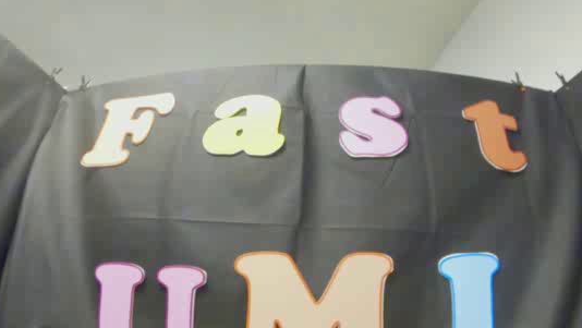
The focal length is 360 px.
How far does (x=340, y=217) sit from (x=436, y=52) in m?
2.131

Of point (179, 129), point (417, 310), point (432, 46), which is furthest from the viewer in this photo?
point (432, 46)

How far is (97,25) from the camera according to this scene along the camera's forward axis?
1998 millimetres

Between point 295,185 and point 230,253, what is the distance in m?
0.234

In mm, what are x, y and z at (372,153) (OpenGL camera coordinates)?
(203, 37, -888)

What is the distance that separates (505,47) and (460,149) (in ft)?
3.703

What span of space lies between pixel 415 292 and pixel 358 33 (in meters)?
2.068

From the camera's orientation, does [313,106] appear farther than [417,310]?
Yes

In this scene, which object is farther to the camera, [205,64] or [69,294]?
[205,64]

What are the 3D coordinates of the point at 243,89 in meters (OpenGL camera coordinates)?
(-0.134, 0.258, -1.042)

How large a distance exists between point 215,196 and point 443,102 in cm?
72.0

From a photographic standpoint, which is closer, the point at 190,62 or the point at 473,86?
the point at 473,86

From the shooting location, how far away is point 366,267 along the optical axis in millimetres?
713

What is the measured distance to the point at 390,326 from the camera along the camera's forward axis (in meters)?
0.640

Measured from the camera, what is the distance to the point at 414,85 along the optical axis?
1039 mm

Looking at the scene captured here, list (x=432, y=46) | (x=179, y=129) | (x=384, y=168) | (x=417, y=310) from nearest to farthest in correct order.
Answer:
(x=417, y=310), (x=384, y=168), (x=179, y=129), (x=432, y=46)

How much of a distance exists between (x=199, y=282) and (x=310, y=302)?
0.244 metres

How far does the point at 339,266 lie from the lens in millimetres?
718

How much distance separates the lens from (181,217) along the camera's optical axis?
0.807m

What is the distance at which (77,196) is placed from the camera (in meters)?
0.849

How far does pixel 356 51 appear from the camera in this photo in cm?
239.5

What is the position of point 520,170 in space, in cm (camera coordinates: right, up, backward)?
(63.3, 2.2, -85.0)

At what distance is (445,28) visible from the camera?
214.0cm
